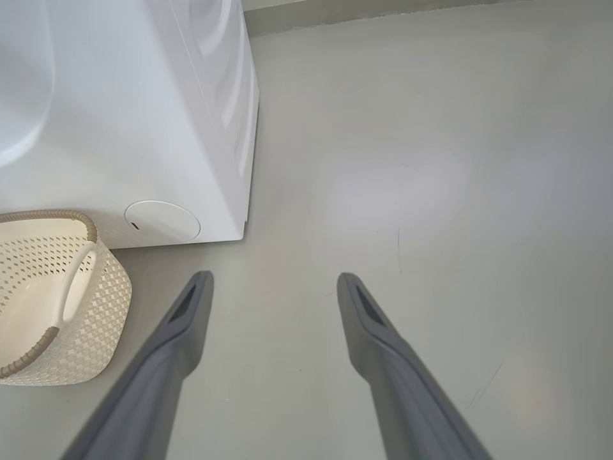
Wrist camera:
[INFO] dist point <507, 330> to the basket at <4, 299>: 758 millimetres
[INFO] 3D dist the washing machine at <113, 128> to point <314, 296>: 327 millimetres
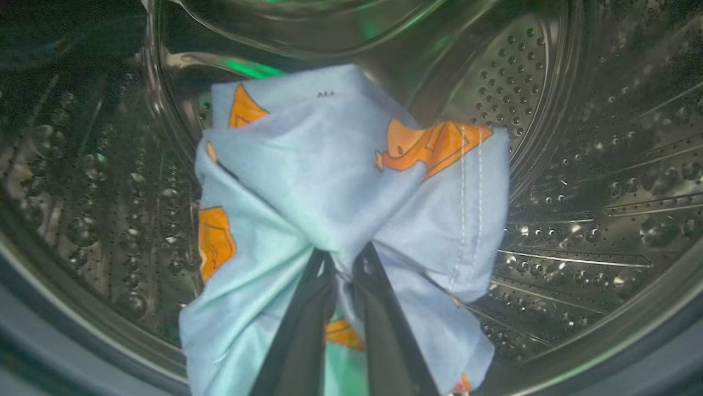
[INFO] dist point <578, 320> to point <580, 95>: 224 millimetres
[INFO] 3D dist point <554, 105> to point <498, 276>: 207 millimetres
